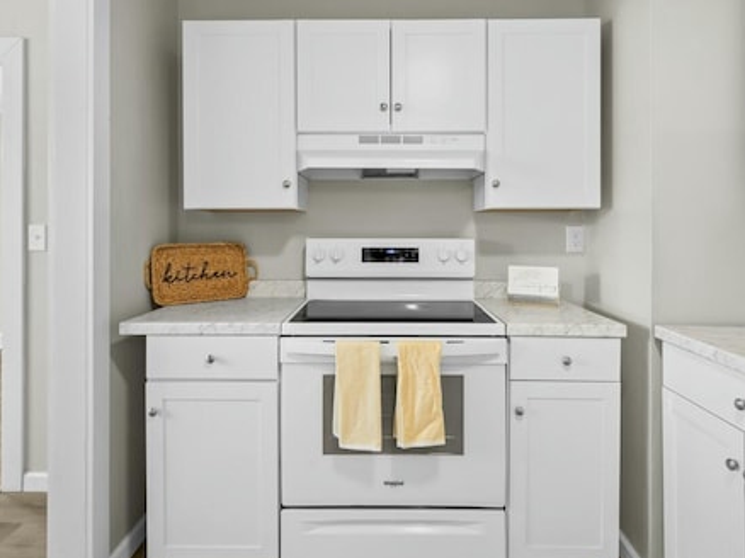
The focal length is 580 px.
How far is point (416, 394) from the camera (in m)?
1.902
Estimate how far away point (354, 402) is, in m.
1.911
